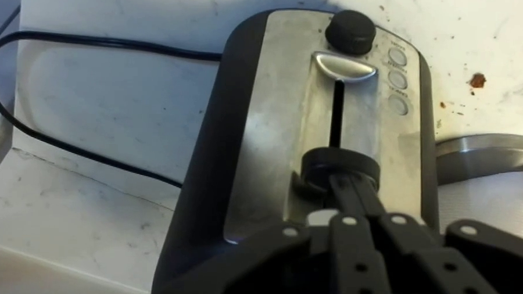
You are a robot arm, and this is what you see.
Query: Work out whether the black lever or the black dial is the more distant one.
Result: The black dial
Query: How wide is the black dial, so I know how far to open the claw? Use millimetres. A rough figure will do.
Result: 26mm
